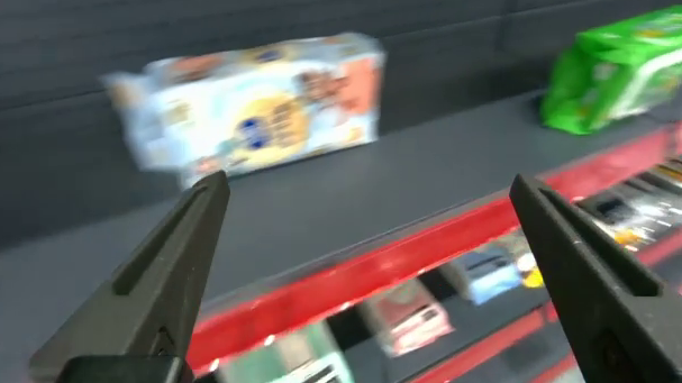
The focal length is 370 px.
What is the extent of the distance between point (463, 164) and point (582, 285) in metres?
0.318

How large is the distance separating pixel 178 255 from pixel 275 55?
0.999 feet

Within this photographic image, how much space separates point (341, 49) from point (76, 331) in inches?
13.81

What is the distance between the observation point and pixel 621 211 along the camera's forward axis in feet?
2.615

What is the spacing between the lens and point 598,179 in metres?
0.423

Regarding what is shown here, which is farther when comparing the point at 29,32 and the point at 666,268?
the point at 666,268

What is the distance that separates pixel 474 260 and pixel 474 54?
0.403 meters

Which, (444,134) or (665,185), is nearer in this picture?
(444,134)

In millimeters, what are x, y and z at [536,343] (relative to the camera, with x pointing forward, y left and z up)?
(1080, -578, -448)

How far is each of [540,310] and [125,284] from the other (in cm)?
83.4

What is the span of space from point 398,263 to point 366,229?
4.0cm

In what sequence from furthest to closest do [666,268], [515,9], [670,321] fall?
[666,268]
[515,9]
[670,321]

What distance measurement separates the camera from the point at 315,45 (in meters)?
0.379

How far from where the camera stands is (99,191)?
38.8cm

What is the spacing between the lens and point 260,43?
509 millimetres

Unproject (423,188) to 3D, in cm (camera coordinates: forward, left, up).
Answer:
(37.3, -8.2, 0.3)

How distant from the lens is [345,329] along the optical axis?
71.1 centimetres

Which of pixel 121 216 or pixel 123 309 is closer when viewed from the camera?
pixel 123 309

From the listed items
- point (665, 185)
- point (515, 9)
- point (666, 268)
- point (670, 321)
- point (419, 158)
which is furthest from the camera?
point (666, 268)

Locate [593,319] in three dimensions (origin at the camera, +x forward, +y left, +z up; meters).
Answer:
(0.088, -0.061, -0.031)

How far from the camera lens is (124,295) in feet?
0.262

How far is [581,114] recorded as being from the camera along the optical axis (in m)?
0.433

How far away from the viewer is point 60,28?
405 millimetres
